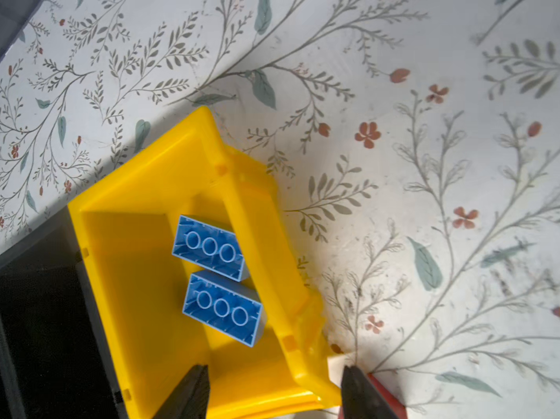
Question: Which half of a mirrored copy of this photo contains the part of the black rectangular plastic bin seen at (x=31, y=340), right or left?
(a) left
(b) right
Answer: (b)

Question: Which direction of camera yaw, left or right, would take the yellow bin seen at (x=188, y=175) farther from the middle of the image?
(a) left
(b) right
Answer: (b)

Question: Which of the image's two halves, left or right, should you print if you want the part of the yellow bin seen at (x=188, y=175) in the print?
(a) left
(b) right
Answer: (a)

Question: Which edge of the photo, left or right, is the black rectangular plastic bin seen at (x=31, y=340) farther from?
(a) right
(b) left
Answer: (a)

